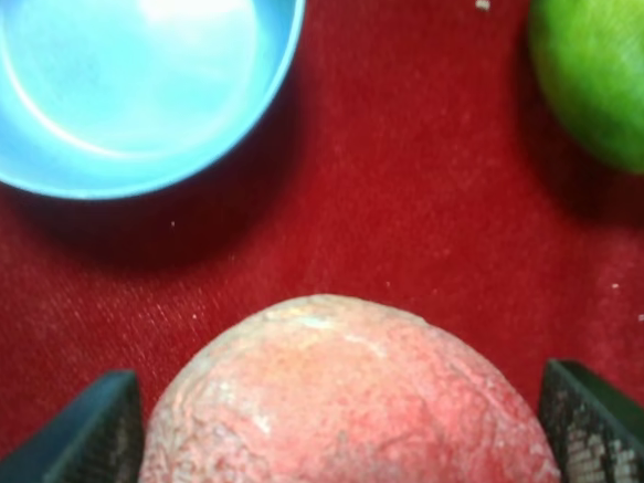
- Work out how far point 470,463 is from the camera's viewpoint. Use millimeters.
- Around 89 mm.
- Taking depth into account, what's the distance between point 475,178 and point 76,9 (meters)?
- Around 0.146 m.
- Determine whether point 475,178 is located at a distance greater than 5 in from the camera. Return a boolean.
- True
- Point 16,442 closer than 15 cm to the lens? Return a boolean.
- False
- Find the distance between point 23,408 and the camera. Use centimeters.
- Around 23.6 cm.
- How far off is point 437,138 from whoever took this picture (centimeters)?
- Around 23.5 cm.
